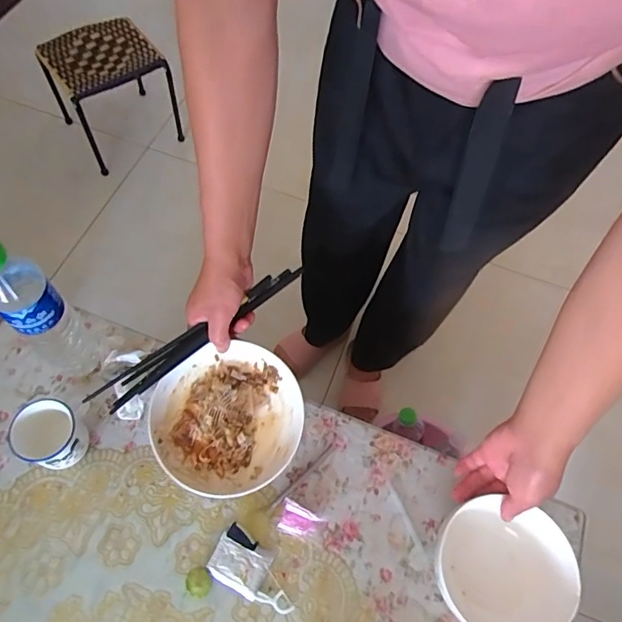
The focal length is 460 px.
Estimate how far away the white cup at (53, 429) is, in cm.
54.6
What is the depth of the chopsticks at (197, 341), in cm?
54.4
